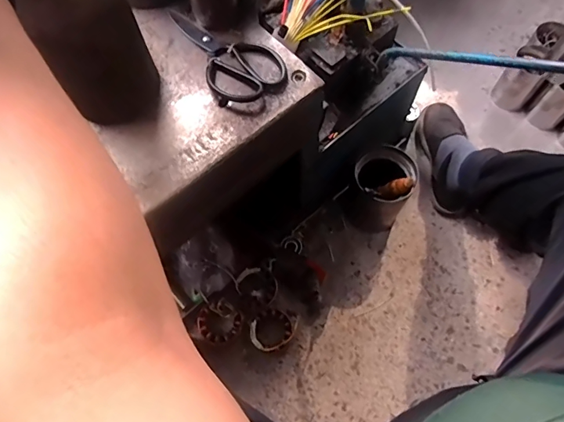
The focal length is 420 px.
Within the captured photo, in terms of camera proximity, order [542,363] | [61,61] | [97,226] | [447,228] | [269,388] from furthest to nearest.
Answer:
[447,228]
[269,388]
[542,363]
[61,61]
[97,226]

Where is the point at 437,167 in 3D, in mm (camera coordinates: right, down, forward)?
(333, -94, 903)

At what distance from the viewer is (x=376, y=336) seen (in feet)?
2.74

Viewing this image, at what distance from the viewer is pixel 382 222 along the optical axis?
3.035ft

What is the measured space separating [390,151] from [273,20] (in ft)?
1.06

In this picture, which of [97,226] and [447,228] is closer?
[97,226]

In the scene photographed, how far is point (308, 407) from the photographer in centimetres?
79.6

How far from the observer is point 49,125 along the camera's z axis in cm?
21.3

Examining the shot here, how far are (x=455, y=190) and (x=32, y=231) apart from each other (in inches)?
32.75

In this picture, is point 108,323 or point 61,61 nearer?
point 108,323

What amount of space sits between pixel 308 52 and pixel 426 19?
72.9cm

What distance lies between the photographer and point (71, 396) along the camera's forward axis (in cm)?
14.8

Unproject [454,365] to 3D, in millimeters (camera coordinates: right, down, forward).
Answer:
(334, 299, 818)

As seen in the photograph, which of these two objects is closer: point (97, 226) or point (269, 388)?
point (97, 226)

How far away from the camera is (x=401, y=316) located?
2.801 feet

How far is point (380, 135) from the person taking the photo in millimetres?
998

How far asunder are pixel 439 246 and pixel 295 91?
0.54 metres

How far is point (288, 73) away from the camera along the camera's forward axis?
552 millimetres

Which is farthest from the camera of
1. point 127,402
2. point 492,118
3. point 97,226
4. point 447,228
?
point 492,118

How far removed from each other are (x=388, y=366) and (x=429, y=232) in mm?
296

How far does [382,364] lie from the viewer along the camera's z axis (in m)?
0.82

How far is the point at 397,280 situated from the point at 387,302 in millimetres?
53

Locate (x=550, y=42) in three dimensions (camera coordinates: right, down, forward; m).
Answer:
(0.645, -0.405, 1.012)
